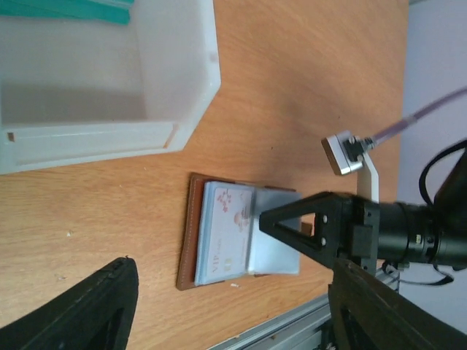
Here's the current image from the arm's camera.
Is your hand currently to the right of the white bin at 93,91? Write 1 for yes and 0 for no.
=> 1
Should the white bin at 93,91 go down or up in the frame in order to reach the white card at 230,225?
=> down
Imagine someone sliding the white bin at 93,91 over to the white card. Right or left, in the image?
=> right
